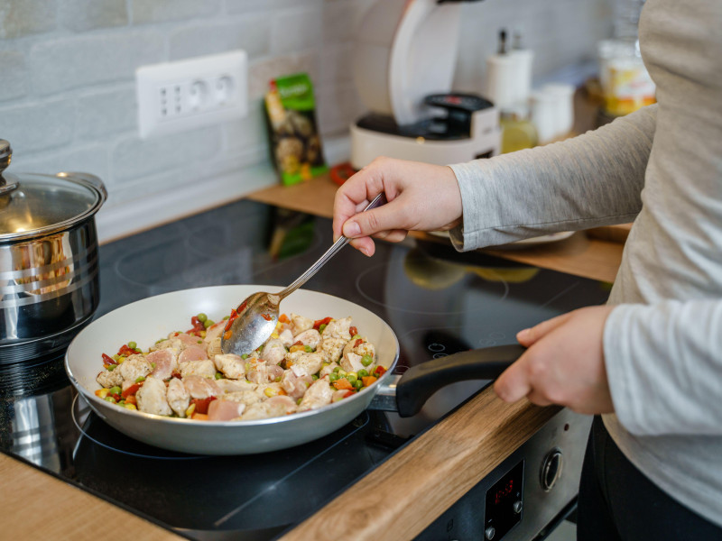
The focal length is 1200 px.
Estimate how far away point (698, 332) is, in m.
0.845
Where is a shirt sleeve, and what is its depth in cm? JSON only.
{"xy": [557, 184], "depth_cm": 111.6}
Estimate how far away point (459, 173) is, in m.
1.107
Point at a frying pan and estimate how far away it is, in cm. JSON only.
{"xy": [271, 429], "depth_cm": 91.7}
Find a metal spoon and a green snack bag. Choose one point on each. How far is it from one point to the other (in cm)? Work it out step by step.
Metal spoon: pixel (267, 305), depth: about 110.8 cm
Green snack bag: pixel (294, 129), depth: about 158.2 cm
Gap across the image: about 21.8 cm
Depth gap = 158.2 - 110.8 = 47.4 cm
Straight-line distance = sqrt(gap across the image^2 + depth gap^2) = sqrt(21.8^2 + 47.4^2) = 52.2 cm
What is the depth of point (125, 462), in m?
0.956
